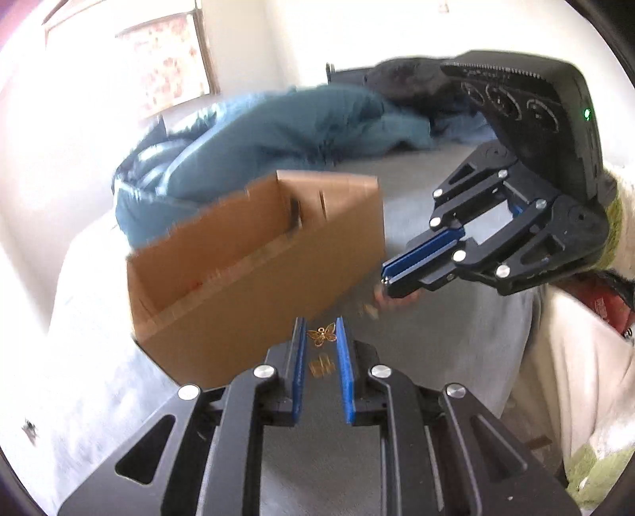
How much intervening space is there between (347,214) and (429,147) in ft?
2.680

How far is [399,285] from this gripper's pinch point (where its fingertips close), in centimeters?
5.9

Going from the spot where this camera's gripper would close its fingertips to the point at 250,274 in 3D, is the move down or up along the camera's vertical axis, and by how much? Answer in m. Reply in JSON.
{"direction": "up", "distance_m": 0.030}

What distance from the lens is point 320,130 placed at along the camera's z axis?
69.2cm

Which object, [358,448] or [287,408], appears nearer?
[287,408]

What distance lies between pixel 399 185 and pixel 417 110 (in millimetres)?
627

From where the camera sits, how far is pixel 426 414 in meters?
0.063

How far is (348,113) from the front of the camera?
29.03 inches

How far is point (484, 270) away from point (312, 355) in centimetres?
19.0

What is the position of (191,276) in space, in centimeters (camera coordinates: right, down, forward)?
(-21.5, 1.4, 37.7)

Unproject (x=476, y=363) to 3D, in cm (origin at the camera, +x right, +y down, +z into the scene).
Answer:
(15.6, 9.4, 18.9)

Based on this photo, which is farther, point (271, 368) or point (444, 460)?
point (271, 368)

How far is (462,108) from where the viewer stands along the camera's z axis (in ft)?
2.592

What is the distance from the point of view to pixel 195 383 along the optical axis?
7.58 inches

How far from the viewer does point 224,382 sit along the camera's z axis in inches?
8.53

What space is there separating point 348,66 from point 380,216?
5.795 ft

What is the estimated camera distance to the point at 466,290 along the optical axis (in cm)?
26.5

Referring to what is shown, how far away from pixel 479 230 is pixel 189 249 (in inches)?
19.41

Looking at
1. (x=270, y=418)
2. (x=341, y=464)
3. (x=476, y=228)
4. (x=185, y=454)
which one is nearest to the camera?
(x=185, y=454)

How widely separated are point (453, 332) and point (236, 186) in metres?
0.578

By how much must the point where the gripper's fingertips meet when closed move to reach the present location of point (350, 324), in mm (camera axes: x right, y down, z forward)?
(38, 30, 141)

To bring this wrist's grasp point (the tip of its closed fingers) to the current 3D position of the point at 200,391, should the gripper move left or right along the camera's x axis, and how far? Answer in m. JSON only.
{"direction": "left", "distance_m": 0.038}

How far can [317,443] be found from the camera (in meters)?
0.168

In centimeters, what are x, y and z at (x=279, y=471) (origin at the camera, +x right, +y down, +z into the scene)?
(-3.1, 16.8, 14.9)

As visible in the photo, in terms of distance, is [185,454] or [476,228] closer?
[185,454]

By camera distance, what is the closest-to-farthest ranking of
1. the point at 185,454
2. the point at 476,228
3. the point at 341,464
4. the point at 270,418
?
the point at 185,454 → the point at 270,418 → the point at 341,464 → the point at 476,228

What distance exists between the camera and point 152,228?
0.535m
